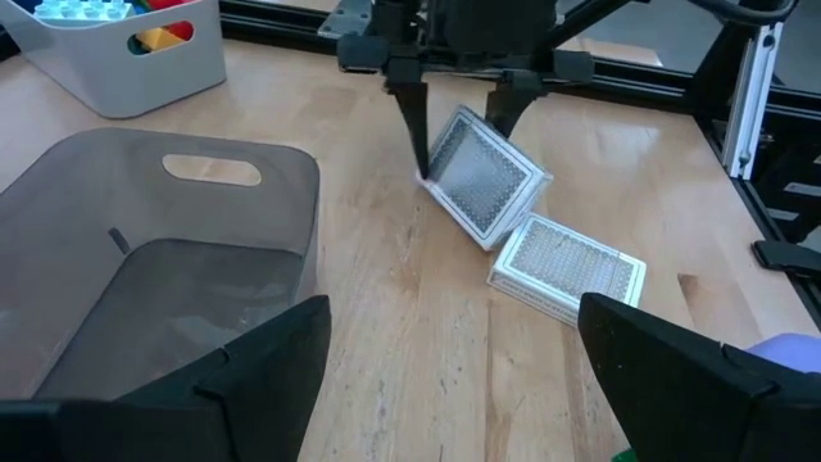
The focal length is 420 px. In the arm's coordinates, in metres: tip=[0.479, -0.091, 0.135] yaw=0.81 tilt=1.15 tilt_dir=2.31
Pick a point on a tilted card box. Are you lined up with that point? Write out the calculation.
Tilted card box: pixel (477, 191)
Going straight down, the gripper lands: below the image
Offset right in the image ≈ 0.048 m
Offset up in the image ≈ 0.167 m
Image right, in the arm's axes = (cos(yaw), sin(yaw)) = (cos(0.81), sin(0.81)) = (0.689, 0.724)
Image up, in the arm's axes = (-sin(yaw), cos(yaw)) = (-0.724, 0.689)
Move = offset right × image right + offset up × image up = 0.048 × (0.689, 0.724) + 0.167 × (-0.724, 0.689) = (-0.088, 0.150) m
New position = tip + move = (0.479, -0.091) + (-0.088, 0.150) = (0.391, 0.059) m
Length of the move = √((-0.088)² + 0.150²) = 0.174 m
Lined up (within 0.02 m)? 0.174 ≥ 0.02, so no
